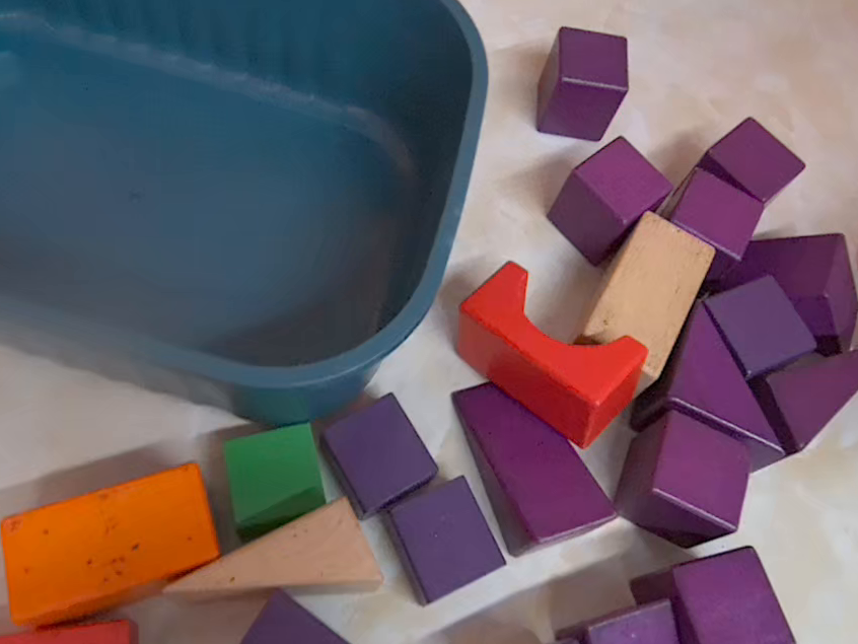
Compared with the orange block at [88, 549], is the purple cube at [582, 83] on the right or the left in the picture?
right
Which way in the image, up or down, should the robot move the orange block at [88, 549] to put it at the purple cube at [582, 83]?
up
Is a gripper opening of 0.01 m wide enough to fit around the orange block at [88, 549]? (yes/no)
No.
